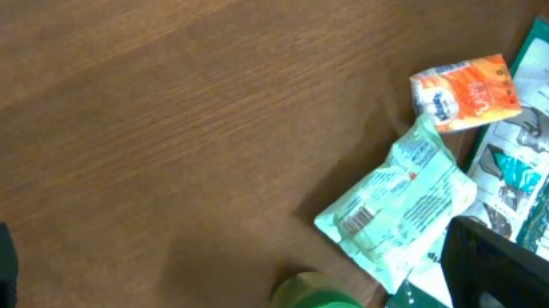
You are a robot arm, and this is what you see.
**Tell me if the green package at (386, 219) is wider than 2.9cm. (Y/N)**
Y

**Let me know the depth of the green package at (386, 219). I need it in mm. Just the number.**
340

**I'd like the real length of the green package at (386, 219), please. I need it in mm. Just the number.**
113

